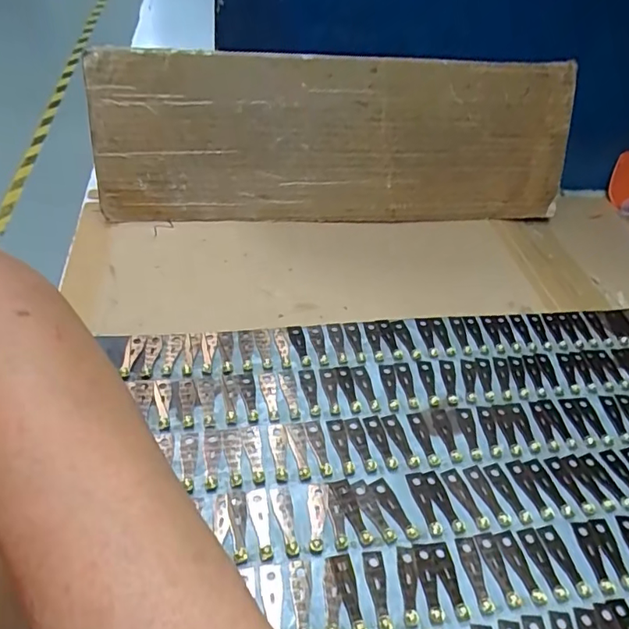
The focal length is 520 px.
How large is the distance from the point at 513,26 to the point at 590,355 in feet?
1.376

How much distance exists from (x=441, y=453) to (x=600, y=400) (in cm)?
12.0

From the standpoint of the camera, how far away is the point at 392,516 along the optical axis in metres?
0.262

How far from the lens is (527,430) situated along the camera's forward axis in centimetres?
30.8

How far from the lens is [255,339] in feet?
1.105

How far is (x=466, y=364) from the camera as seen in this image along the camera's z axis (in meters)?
0.342

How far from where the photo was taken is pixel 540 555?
0.257 meters

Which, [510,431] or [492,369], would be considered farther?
[492,369]

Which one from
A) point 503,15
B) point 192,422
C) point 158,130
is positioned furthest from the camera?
point 503,15

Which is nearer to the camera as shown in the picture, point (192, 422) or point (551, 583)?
point (551, 583)

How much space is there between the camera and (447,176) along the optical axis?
48.8 centimetres

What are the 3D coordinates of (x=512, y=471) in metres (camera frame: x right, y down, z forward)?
(0.110, 0.087, 0.289)

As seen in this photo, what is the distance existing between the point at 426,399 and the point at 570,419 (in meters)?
0.089

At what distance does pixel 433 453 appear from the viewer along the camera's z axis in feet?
0.953

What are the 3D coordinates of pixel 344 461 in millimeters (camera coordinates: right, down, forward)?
(16, 80, 282)

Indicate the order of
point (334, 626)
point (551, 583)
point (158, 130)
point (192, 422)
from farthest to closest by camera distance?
point (158, 130) → point (192, 422) → point (551, 583) → point (334, 626)

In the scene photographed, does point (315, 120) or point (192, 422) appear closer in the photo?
point (192, 422)

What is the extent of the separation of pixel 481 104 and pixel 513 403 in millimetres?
293

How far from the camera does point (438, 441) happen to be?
29.8 centimetres

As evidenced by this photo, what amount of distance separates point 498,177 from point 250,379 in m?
0.327

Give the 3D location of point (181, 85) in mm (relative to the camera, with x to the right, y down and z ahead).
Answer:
(-109, -188, 427)

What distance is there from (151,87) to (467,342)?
0.321 metres

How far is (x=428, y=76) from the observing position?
463 millimetres
